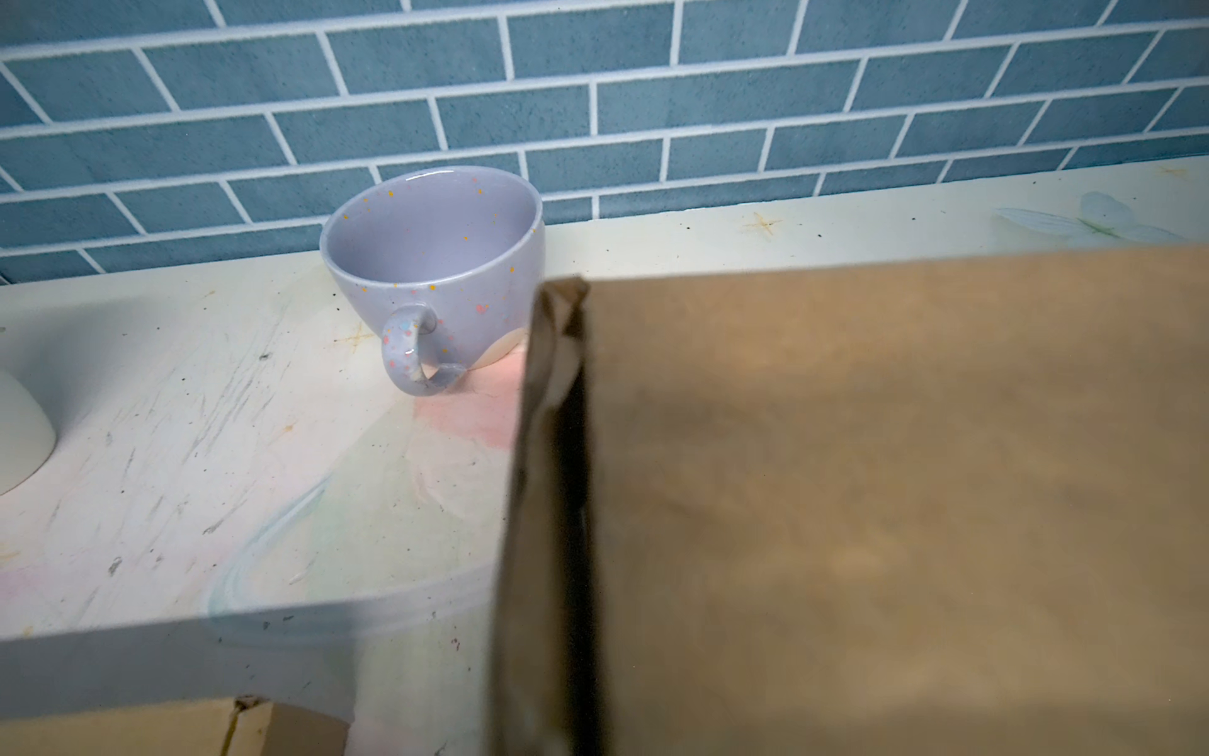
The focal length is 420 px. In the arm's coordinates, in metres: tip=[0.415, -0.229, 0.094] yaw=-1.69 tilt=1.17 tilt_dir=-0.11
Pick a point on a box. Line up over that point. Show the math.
Box: at (220, 726)
Where the gripper would land: (587, 716)
Offset right in the image ≈ -0.104 m
Offset up in the image ≈ -0.006 m
Image right, in the arm's axes = (cos(yaw), sin(yaw)) = (cos(-1.69), sin(-1.69)) = (-0.119, -0.993)
Image up, in the arm's axes = (-sin(yaw), cos(yaw)) = (0.993, -0.119)
Move = offset right × image right + offset up × image up = -0.104 × (-0.119, -0.993) + (-0.006) × (0.993, -0.119) = (0.006, 0.104) m
Target = tip + move = (0.415, -0.229) + (0.006, 0.104) = (0.421, -0.125) m
Length of the move = √(0.006² + 0.104²) = 0.104 m
Lined up before the move (within 0.02 m)? 0.104 ≥ 0.02, so no
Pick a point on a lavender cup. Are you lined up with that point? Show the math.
Lavender cup: at (434, 245)
Where the gripper would land: (587, 716)
Offset right in the image ≈ -0.102 m
Offset up in the image ≈ 0.248 m
Image right, in the arm's axes = (cos(yaw), sin(yaw)) = (cos(-1.69), sin(-1.69)) = (-0.119, -0.993)
Image up, in the arm's axes = (-sin(yaw), cos(yaw)) = (0.993, -0.119)
Move = offset right × image right + offset up × image up = -0.102 × (-0.119, -0.993) + 0.248 × (0.993, -0.119) = (0.258, 0.072) m
Target = tip + move = (0.415, -0.229) + (0.258, 0.072) = (0.673, -0.157) m
Length of the move = √(0.258² + 0.072²) = 0.268 m
Lined up (within 0.02 m)? 0.268 ≥ 0.02, so no
